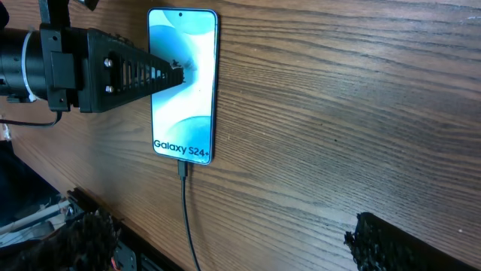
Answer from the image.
how much do i slide the jaws over and up or down so they're lined up on the phone Answer: 2.2 inches left, then 2.7 inches up
Along the tool's pointing axis, how far past the tip is the phone? Answer: ~7.4 inches
